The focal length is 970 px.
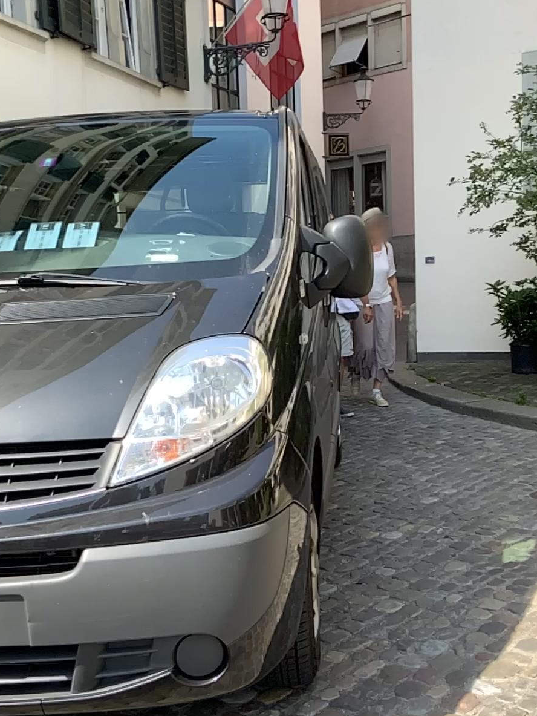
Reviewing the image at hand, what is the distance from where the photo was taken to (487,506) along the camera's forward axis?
4847 mm

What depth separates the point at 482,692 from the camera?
9.48 feet

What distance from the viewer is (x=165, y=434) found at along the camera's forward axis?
8.26ft

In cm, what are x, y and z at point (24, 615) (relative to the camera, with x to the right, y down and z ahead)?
(-58, 62, 229)

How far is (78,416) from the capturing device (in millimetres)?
2593

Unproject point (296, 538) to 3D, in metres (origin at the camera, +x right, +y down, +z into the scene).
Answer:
(0.07, 0.47, 2.50)

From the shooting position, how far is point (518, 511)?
477cm

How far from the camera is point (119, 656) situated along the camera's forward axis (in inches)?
92.7

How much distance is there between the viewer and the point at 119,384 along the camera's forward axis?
8.91 ft

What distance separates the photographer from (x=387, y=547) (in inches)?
168

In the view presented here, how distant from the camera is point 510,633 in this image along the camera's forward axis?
333cm

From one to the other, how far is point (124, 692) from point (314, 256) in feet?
4.99

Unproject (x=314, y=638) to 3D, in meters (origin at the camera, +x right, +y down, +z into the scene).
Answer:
(0.14, 0.87, 3.00)
